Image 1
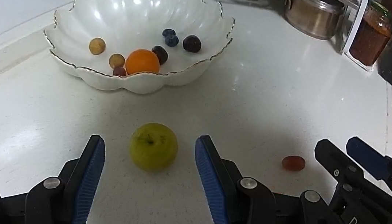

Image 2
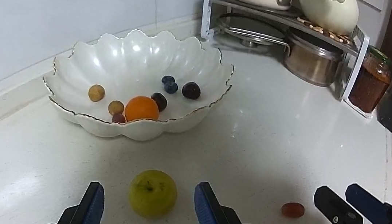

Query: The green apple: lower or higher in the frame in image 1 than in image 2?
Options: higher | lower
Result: higher
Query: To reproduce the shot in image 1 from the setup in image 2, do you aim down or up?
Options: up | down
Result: down
